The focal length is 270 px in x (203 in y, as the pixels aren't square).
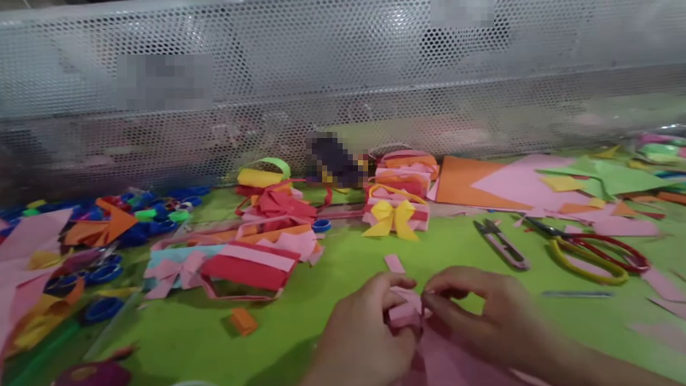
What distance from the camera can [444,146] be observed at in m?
0.734

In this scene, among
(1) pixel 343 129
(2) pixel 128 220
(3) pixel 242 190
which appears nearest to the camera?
(2) pixel 128 220

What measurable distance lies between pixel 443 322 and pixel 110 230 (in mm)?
539

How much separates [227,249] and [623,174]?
75.4 cm

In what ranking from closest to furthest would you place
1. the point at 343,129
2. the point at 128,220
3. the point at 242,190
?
the point at 128,220 → the point at 242,190 → the point at 343,129

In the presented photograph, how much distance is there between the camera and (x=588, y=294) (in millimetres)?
322

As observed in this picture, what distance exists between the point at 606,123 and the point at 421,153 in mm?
562

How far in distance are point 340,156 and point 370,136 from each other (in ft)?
0.539

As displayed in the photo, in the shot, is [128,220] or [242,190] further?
[242,190]

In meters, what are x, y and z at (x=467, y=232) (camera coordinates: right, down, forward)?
(0.196, 0.080, 0.435)

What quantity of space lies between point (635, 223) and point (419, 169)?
35.0 centimetres

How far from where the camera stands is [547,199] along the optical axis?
0.488m

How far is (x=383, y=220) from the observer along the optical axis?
0.458 m

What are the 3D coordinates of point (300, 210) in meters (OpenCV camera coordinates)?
(-0.074, 0.038, 0.501)

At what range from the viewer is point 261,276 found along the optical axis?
0.380 meters

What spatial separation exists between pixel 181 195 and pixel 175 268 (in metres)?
0.342

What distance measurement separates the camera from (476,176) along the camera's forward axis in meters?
0.590

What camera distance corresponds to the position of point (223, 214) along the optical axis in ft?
1.933

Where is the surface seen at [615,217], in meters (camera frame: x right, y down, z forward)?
(0.427, 0.052, 0.416)

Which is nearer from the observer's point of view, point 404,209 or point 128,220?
point 404,209

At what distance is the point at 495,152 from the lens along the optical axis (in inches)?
27.88

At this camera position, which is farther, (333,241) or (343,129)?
(343,129)

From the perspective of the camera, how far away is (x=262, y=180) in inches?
23.78
